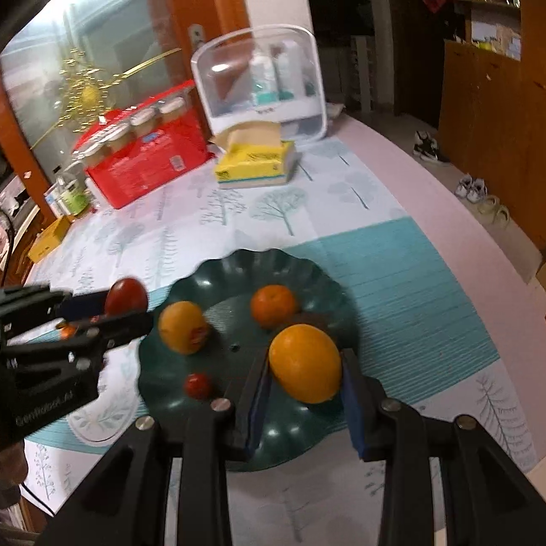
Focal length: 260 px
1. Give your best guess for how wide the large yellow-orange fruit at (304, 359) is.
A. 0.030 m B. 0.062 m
A
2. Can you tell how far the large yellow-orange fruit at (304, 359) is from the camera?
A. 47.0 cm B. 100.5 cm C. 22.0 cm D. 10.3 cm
D
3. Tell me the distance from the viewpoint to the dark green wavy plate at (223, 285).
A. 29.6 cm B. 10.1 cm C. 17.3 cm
A
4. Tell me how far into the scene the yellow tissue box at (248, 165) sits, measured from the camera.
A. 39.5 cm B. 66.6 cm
A
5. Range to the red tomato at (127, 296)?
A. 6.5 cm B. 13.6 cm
B
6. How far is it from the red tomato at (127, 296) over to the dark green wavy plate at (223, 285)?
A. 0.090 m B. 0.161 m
B
